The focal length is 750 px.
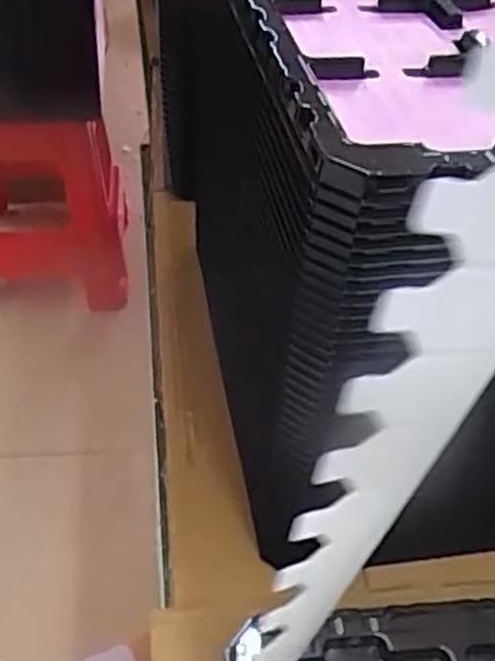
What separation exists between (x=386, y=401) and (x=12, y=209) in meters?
1.812

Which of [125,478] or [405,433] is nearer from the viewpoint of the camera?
[405,433]

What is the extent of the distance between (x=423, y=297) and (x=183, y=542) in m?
0.448

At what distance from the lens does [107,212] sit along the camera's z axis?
1.598 metres

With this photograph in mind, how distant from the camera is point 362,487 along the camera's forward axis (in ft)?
0.532

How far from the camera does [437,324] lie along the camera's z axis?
13.1 cm

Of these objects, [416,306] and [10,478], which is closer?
[416,306]

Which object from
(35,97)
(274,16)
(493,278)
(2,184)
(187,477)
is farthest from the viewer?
(2,184)

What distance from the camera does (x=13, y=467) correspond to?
1405 millimetres

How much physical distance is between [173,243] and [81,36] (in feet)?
2.433

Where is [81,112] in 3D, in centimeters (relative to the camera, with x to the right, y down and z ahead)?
(-30.5, -40.0, 134.8)

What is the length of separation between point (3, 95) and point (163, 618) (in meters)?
1.078

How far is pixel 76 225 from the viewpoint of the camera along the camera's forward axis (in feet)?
5.241

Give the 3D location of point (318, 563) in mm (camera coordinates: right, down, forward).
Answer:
(17, 55, 180)

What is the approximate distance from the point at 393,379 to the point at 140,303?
5.077ft

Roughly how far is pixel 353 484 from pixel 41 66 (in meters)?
1.314

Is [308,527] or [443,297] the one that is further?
[308,527]

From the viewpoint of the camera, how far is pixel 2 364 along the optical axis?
163.3 cm

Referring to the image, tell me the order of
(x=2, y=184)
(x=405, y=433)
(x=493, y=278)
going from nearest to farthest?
(x=493, y=278)
(x=405, y=433)
(x=2, y=184)

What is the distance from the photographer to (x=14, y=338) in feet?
5.349

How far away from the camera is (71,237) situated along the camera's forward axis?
1623 mm

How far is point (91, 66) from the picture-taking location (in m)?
1.358

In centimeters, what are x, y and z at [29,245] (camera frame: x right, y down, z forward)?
(-47.6, -18.6, 161.0)
